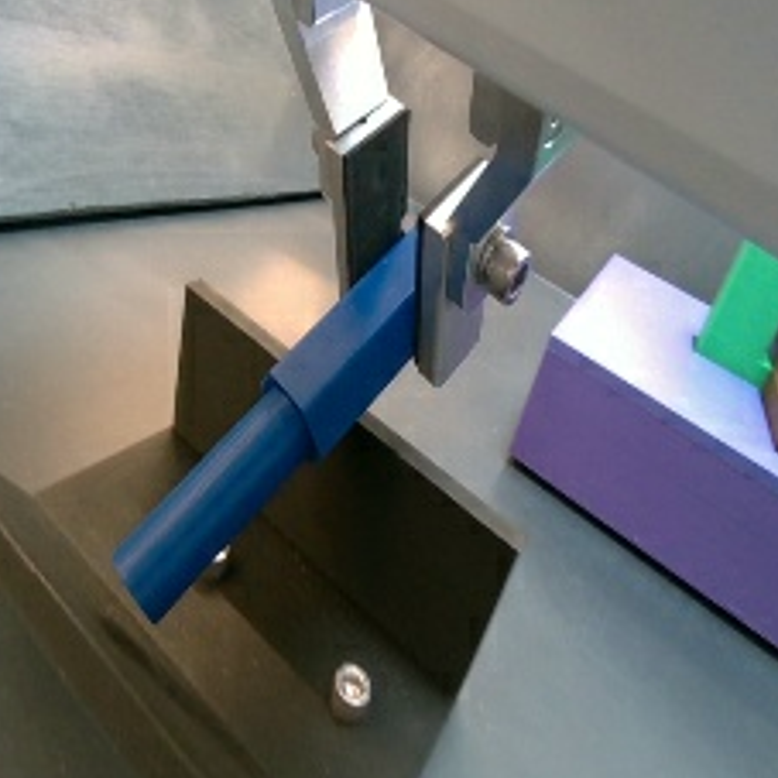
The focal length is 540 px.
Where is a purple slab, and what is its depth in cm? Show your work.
Position in the image: (622, 416)
Edge pixels: (651, 556), (759, 406)
Span in pixels = sqrt((759 - 651)^2 + (556 - 406)^2) = 185 px
Real span ≈ 8.2 cm
Distance = focal length * real span / span in pixels = 540 * 8.2 / 185 = 23.9 cm
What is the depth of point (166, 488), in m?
0.171
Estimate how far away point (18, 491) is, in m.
0.144
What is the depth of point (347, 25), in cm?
12.2
